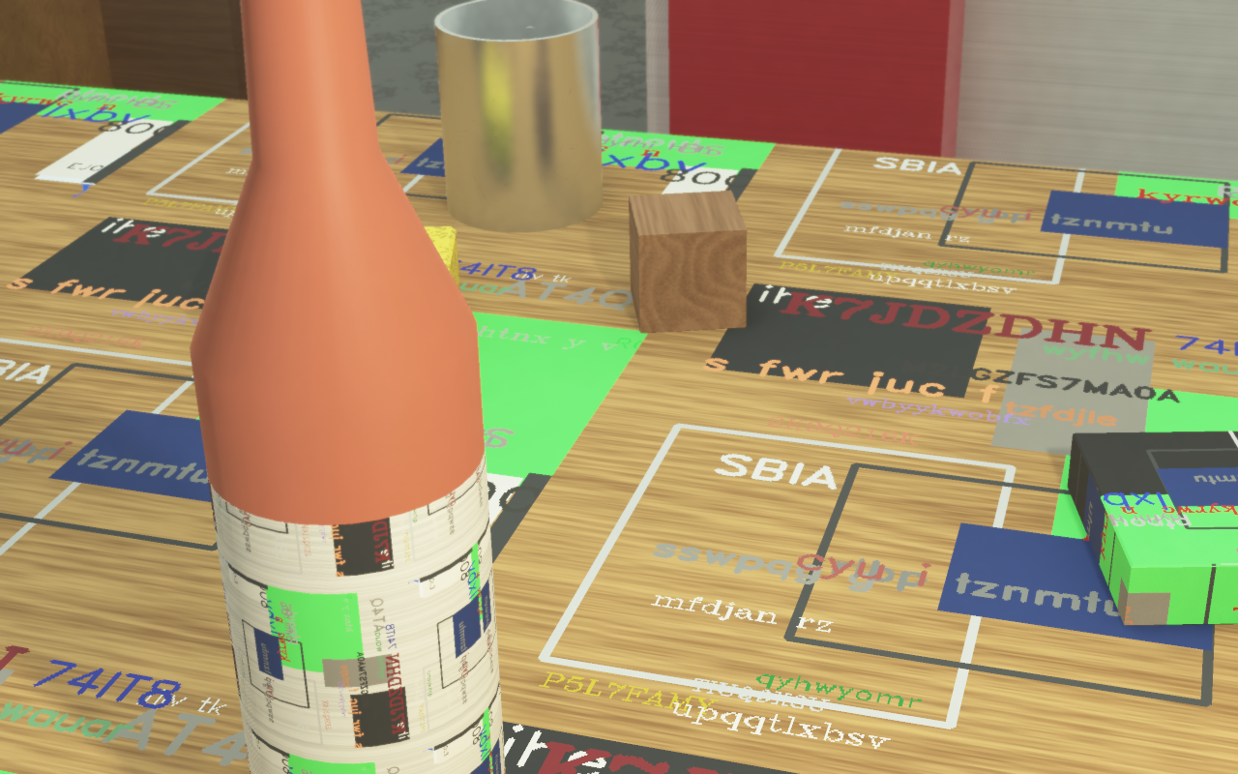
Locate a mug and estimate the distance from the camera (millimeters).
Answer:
(520, 113), 1006 millimeters

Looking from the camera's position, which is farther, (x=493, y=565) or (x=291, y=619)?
(x=493, y=565)

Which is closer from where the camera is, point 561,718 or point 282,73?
point 282,73

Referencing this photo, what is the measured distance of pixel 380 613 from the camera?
48.7 centimetres

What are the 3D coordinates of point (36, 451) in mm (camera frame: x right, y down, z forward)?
(-261, 29, 823)

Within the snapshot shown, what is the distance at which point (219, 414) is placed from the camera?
47.0cm

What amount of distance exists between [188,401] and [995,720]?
1.370ft

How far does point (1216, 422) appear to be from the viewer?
2.699 feet

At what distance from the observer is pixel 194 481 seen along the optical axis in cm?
79.6

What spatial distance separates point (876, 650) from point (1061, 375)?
0.808 feet

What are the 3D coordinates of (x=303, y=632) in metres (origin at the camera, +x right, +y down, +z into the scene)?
(-0.084, 0.065, 0.489)

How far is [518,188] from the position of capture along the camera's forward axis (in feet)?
3.367

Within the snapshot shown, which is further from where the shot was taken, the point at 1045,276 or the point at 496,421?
the point at 1045,276

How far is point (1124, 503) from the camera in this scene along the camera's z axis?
27.97 inches

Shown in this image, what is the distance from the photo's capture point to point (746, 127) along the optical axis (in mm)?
2092

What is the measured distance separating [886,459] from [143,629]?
0.320 m

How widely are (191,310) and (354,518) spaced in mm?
512

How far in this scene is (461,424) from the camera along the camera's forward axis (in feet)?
1.585
